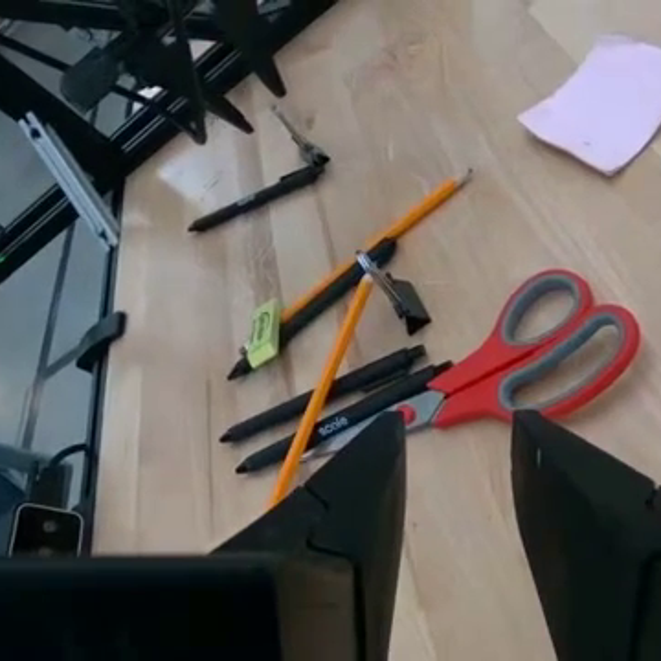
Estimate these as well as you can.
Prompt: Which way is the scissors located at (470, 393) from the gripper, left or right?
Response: right

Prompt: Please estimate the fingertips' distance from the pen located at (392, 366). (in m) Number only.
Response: 0.21

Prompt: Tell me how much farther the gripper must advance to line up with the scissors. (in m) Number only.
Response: 0.16

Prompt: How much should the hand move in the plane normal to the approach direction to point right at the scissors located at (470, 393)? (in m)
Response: right: 0.02, down: 0.07

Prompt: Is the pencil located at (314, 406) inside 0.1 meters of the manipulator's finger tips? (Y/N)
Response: N

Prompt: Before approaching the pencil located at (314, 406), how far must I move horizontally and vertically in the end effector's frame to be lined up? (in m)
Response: left: 0.05, down: 0.09

